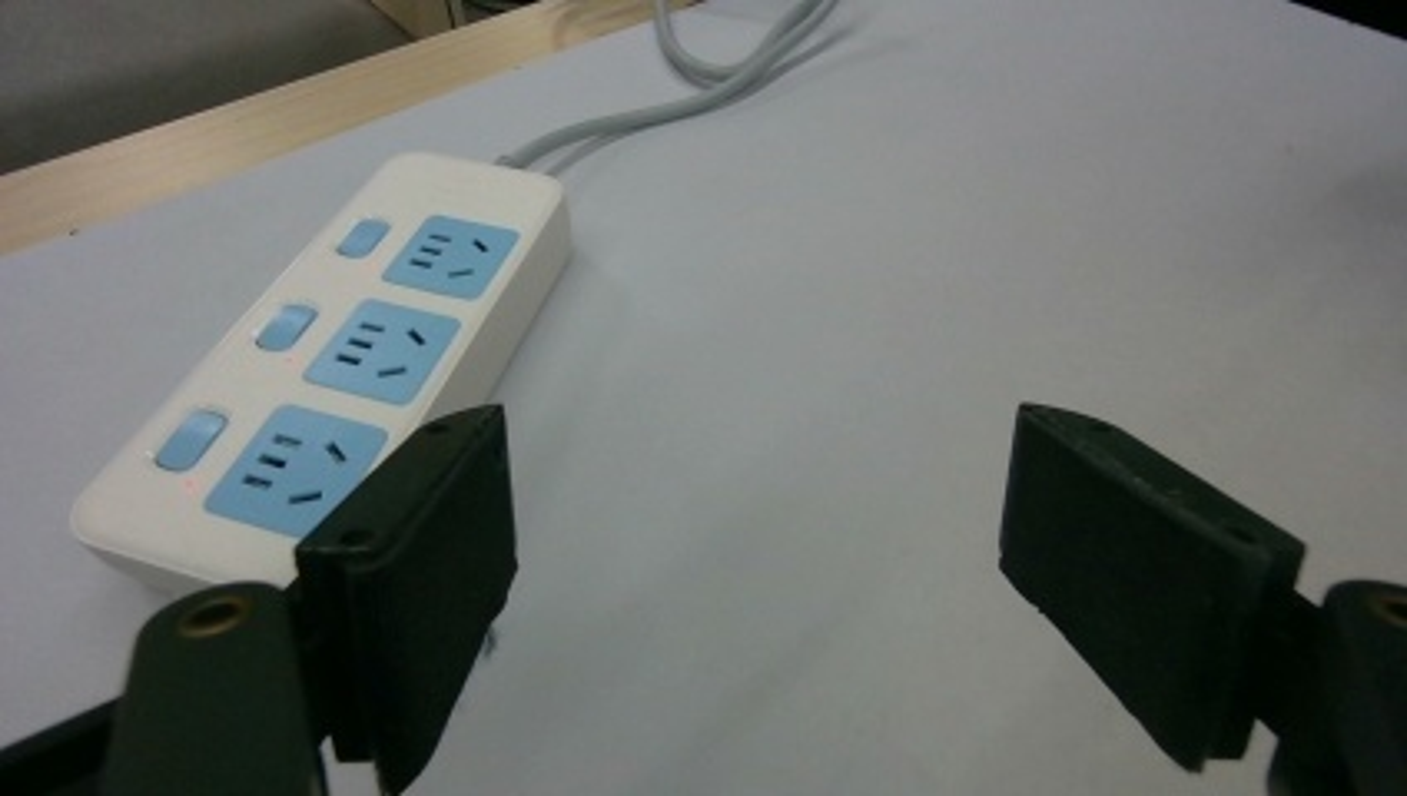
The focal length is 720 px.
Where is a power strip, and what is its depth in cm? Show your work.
Location: (373, 343)
Edge pixels: (156, 581), (534, 172)
Size in the image = sqrt((534 - 156)^2 + (581 - 172)^2) = 557 px
True size: about 16.9 cm
Depth = focal length * true size / size in the image = 720 * 16.9 / 557 = 21.8 cm
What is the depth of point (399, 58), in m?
0.415
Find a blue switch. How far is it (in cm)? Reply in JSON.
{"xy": [197, 432], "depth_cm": 18.9}
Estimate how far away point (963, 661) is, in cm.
18.8
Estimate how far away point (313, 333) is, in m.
0.212
